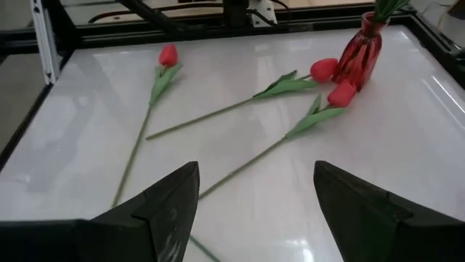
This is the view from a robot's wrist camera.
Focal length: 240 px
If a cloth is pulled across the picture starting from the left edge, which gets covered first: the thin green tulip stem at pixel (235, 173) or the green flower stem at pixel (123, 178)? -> the green flower stem
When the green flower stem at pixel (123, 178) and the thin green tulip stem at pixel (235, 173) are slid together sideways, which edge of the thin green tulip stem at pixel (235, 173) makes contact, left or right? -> left
